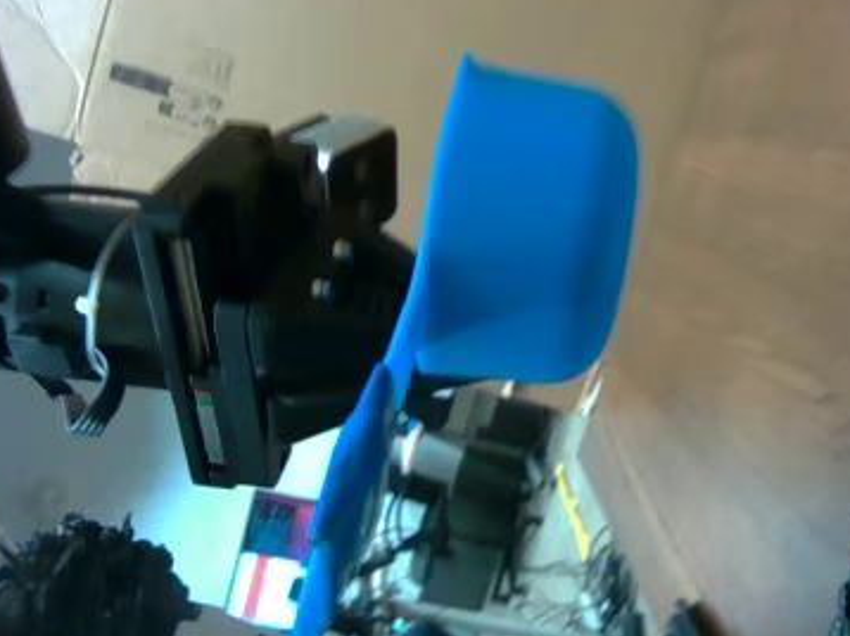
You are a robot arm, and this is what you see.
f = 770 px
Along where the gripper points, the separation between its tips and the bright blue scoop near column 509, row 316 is 0.09 meters.
